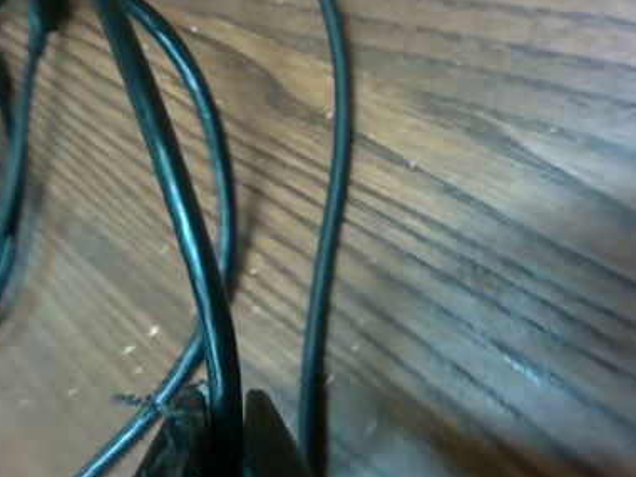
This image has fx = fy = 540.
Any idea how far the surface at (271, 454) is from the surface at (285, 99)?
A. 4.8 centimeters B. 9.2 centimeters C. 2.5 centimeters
B
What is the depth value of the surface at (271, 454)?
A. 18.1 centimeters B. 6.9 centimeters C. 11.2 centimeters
B
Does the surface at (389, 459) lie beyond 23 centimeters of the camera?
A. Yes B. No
B
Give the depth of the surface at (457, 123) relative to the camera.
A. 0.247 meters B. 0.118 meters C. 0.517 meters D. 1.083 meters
B
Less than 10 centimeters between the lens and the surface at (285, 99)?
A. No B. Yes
A
